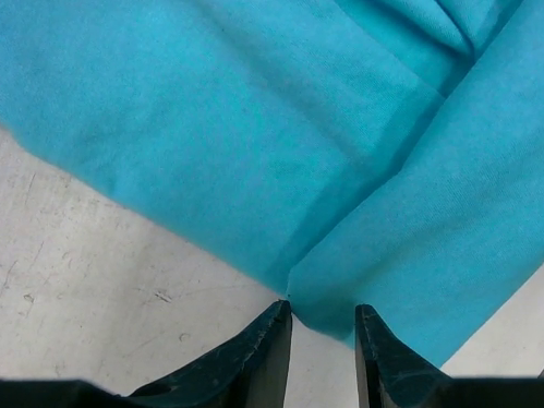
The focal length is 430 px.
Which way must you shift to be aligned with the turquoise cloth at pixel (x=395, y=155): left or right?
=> Right.
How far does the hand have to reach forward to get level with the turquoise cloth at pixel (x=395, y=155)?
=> Close to 52 millimetres.
